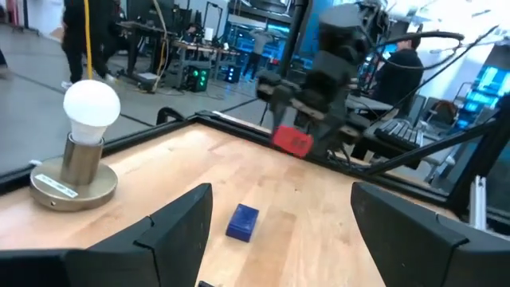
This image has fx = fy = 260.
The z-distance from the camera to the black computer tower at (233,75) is 5.524 m.
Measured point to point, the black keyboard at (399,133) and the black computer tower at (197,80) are 4.637 m apart.
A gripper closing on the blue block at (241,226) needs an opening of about 0.033 m.
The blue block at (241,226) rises 0.019 m from the work surface.
